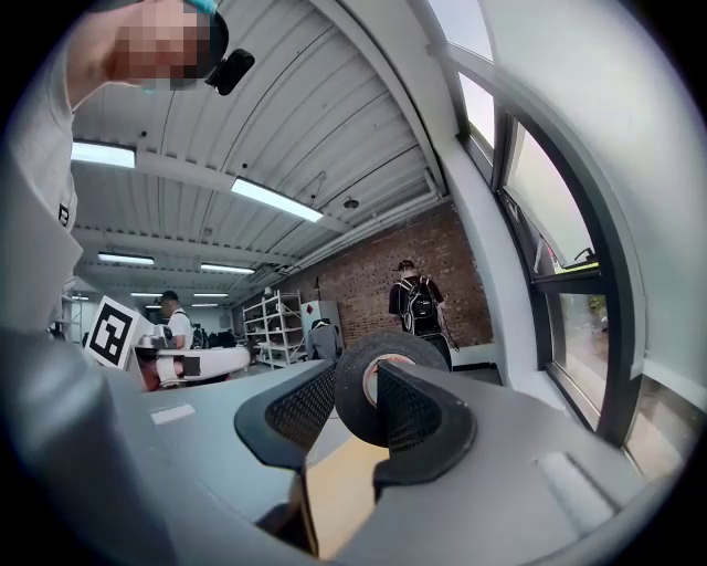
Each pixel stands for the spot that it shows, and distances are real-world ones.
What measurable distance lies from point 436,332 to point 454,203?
6.630 ft

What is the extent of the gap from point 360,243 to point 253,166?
221.3cm

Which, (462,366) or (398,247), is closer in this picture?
(462,366)

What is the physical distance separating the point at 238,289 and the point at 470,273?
6444mm

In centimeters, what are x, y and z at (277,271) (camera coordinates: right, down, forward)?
(-213.2, -20.9, 426.9)

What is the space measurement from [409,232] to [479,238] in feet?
5.123

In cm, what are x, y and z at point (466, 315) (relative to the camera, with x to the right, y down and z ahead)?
(155.9, 51.8, 209.3)

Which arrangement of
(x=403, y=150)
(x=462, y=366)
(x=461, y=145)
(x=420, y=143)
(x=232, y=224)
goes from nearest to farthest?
1. (x=461, y=145)
2. (x=420, y=143)
3. (x=403, y=150)
4. (x=462, y=366)
5. (x=232, y=224)

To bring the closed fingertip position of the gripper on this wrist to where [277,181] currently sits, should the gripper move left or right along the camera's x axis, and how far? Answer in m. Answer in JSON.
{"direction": "left", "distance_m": 0.984}

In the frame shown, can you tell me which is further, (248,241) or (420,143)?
(248,241)

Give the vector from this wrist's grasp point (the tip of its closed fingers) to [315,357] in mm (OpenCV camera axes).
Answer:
(-648, 1195, 2364)

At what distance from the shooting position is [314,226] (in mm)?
3081

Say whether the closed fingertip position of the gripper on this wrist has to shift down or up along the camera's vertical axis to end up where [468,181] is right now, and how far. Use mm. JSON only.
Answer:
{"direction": "up", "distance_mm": 911}

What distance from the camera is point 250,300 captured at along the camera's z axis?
207.58 inches

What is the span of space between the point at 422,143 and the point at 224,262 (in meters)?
4.686

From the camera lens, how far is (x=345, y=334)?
10.935 ft

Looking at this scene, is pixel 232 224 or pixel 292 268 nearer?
pixel 232 224

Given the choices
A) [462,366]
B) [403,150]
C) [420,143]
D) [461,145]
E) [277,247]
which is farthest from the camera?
[277,247]

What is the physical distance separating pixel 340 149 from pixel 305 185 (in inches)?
27.14

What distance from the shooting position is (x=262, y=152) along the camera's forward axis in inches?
53.13

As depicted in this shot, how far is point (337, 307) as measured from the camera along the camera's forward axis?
3423 millimetres

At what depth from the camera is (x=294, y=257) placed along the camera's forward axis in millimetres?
4336

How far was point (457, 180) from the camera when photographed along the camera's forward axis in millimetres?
1243

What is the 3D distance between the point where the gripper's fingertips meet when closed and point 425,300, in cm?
137.2

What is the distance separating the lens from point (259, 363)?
4.649 m

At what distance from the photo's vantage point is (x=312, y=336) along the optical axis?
253.9 cm

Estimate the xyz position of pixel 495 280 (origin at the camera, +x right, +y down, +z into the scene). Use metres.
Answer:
(1.072, 0.009, 1.074)
